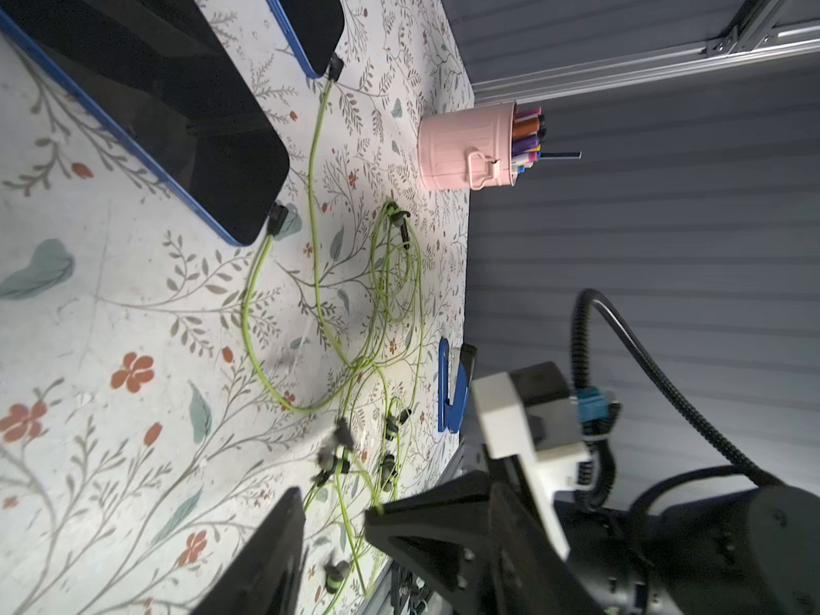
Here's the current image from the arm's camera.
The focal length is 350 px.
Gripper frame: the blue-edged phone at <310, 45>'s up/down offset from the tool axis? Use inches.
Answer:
up by 5.1
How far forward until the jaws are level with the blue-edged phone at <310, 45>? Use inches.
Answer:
8.6
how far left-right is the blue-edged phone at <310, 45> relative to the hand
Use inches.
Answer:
left by 2.2
